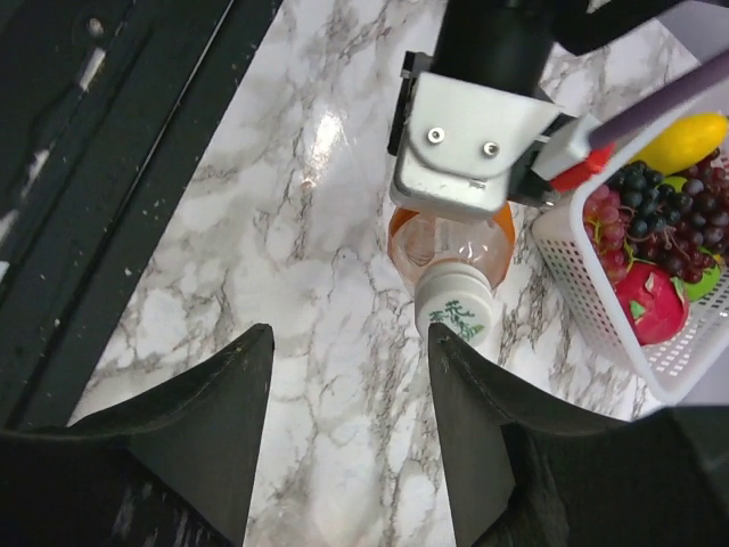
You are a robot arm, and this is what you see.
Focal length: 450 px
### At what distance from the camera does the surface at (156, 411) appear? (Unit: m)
Approximately 0.080 m

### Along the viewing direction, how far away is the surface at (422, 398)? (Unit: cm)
Approximately 47.4 cm

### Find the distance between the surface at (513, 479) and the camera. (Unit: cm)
Approximately 6.2 cm

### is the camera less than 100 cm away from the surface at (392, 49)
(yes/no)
Yes

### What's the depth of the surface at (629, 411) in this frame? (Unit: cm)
Approximately 60.0 cm

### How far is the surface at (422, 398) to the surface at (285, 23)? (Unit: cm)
Approximately 39.6 cm

